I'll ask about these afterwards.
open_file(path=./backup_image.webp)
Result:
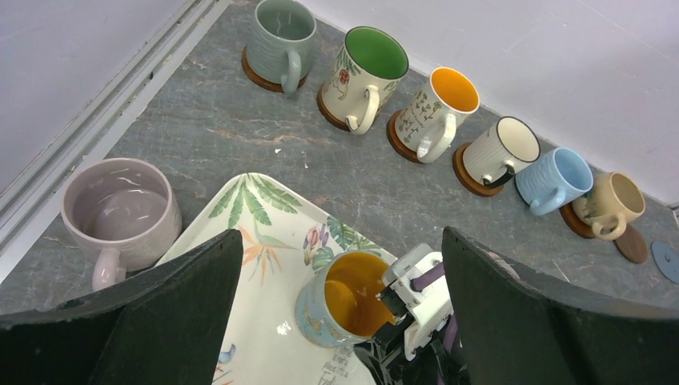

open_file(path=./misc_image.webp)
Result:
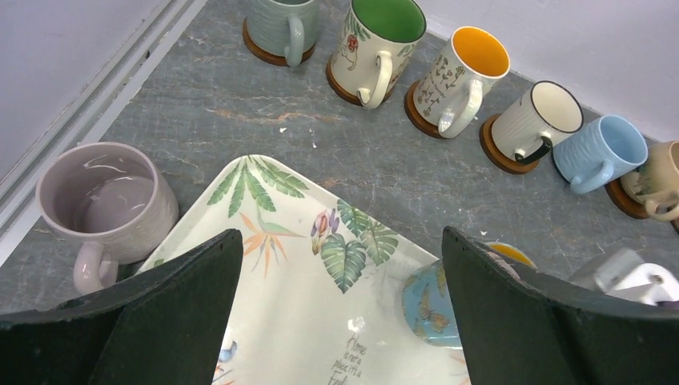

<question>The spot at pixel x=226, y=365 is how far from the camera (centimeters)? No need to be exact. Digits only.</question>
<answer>34</answer>
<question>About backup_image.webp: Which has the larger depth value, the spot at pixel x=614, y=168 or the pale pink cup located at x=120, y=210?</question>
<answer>spot at pixel x=614, y=168</answer>
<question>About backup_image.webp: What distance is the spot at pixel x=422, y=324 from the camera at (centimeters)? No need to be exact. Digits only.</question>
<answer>23</answer>
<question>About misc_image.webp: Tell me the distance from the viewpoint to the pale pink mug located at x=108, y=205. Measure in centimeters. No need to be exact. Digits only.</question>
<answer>36</answer>
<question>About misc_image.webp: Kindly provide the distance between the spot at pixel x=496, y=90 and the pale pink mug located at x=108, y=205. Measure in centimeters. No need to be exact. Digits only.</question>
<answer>62</answer>
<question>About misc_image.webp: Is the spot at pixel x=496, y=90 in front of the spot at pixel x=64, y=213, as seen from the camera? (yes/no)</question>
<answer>No.</answer>
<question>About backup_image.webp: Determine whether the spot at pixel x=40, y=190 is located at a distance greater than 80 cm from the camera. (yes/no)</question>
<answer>No.</answer>
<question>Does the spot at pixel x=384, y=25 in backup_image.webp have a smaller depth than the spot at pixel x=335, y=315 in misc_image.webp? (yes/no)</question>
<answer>No.</answer>
